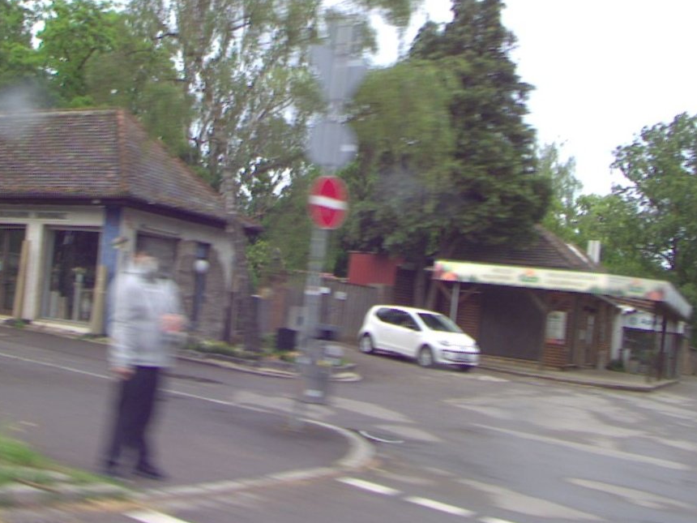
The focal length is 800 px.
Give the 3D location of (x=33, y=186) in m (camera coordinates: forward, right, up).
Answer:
(19.44, -7.91, 1.84)

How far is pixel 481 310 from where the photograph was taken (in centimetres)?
2776

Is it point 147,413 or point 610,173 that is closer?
point 147,413

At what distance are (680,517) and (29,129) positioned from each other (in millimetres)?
19865

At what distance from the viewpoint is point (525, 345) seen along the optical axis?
88.9 ft

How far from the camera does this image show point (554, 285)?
78.6 ft

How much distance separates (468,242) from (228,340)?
1268 centimetres

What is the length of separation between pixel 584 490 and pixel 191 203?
14399 mm

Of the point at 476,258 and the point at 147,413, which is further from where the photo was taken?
the point at 476,258

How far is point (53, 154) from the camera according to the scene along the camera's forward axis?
20.8 meters

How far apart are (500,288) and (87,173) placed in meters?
14.5

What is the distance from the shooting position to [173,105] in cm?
1418

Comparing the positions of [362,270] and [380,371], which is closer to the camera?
[380,371]

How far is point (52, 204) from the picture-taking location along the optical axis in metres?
19.3

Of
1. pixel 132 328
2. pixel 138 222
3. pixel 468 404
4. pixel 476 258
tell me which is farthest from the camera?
pixel 476 258

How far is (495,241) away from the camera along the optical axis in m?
25.6

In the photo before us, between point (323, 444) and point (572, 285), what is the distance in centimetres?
1672

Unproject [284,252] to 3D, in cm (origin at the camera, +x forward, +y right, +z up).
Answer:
(1695, -138, 18)

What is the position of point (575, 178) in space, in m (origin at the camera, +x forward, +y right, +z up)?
(76.43, 20.49, 7.14)

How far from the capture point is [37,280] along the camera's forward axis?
761 inches

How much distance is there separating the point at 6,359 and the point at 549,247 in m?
19.5

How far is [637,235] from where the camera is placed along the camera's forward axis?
58.2m

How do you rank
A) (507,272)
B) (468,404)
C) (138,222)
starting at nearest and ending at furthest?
(468,404) < (138,222) < (507,272)
